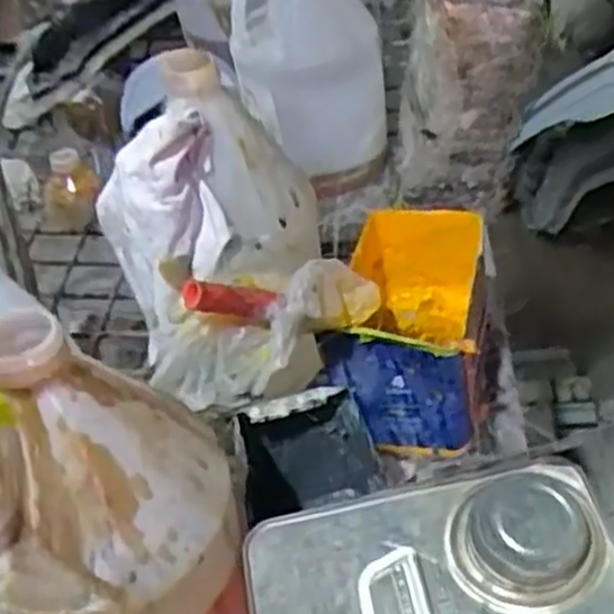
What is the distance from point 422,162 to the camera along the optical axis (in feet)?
2.89

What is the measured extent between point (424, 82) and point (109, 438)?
55.8 cm

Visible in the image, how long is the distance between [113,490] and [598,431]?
149.4 centimetres

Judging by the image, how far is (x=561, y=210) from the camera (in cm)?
222.8

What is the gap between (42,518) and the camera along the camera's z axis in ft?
1.42

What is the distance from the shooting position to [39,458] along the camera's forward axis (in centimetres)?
41.3

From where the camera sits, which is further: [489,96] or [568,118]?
[568,118]

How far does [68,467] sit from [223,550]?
0.332 ft

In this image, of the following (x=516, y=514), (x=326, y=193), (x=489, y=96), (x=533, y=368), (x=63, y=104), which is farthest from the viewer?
(x=533, y=368)

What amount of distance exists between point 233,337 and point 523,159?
5.978 feet

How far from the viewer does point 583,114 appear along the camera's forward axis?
1970 mm

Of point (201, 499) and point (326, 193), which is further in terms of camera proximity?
point (326, 193)

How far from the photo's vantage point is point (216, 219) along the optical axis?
0.64 metres

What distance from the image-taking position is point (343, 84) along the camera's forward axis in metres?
0.90

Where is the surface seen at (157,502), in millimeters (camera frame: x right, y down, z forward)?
(-73, 97, 433)

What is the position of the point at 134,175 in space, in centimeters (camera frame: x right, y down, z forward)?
(-11.8, -9.1, 60.9)

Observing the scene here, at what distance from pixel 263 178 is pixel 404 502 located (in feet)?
1.05

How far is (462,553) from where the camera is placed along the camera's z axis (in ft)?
1.19

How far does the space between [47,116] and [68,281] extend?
276mm

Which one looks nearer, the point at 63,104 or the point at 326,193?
the point at 326,193

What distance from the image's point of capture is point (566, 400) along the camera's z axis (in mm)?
1747

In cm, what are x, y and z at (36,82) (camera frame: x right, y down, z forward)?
(-35.1, -29.3, 116.1)

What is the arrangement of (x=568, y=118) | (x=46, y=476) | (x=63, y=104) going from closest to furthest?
(x=46, y=476)
(x=63, y=104)
(x=568, y=118)
